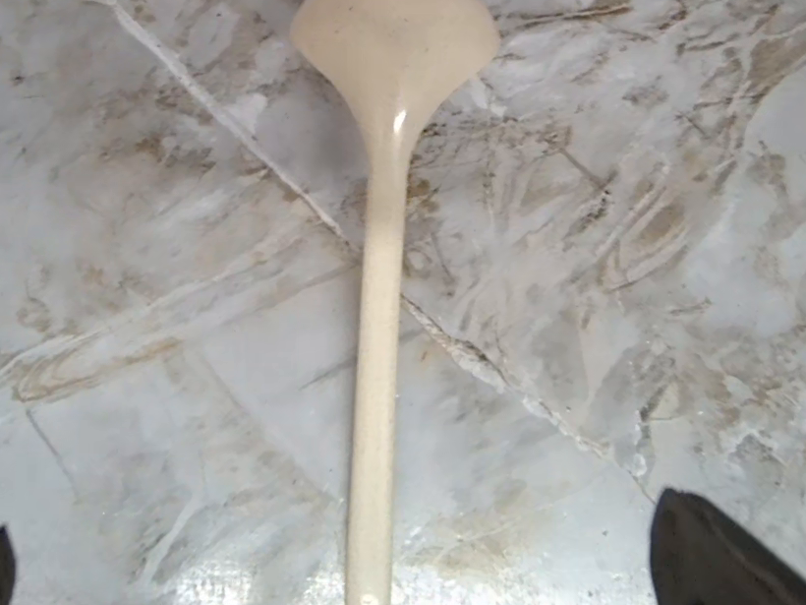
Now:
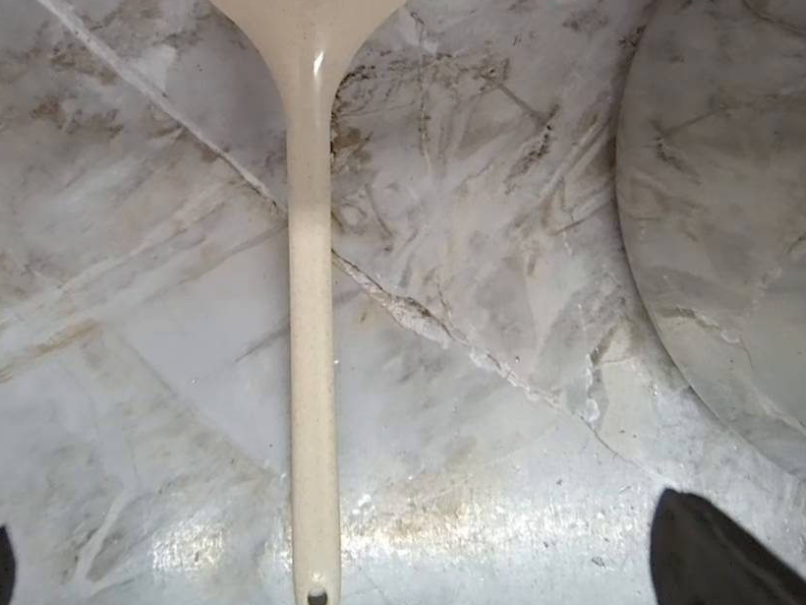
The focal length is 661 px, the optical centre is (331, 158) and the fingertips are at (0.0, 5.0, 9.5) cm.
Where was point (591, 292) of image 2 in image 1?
[642, 350]
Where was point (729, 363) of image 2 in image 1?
[776, 427]
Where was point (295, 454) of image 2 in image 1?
[354, 479]
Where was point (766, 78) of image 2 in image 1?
out of view
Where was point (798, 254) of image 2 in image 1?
out of view
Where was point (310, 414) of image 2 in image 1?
[370, 441]
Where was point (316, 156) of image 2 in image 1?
[393, 200]
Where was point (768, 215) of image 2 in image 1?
out of view
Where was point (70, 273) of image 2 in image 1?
[158, 293]
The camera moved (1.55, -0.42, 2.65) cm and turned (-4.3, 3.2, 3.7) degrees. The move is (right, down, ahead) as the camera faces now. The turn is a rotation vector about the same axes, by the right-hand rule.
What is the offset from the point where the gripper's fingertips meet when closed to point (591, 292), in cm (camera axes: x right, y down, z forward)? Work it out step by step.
Match in image 1: (642, 350)
Lens distortion: small, but non-square pixels can throw off triangulation
Estimated depth ~ 27.5 cm
Right of the camera ~ 10.8 cm
Down from the camera ~ 5.2 cm
From the fingertips = (right, down, depth) - fingertips = (10.8, 5.2, 27.5) - (0.0, 5.0, 9.5) = (10.8, 0.2, 18.0) cm
Would closing now pinch that exact spot? no
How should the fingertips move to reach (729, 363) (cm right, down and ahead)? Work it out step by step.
Match in image 1: (776, 427)
Lens distortion: small, but non-square pixels can throw off triangulation
Estimated depth ~ 22.6 cm
Right of the camera ~ 13.6 cm
Down from the camera ~ 6.5 cm
From the fingertips = (right, down, depth) - fingertips = (13.6, 6.5, 22.6) - (0.0, 5.0, 9.5) = (13.6, 1.5, 13.1) cm
Would closing now pinch that exact spot? no
